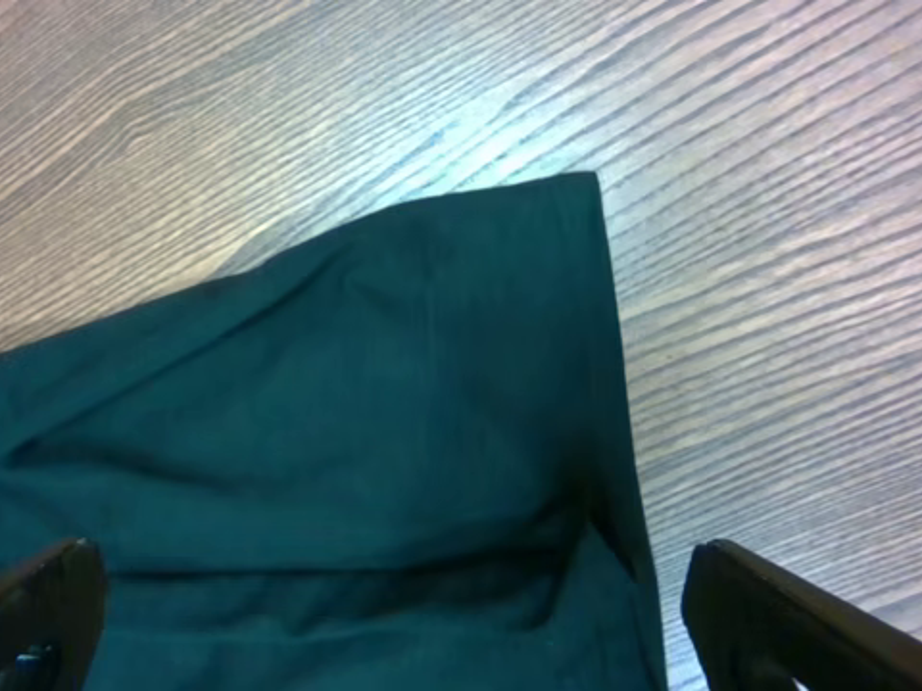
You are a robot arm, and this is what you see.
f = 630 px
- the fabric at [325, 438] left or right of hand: Left
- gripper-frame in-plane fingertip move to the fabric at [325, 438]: Left: 0.037 m, then down: 0.110 m
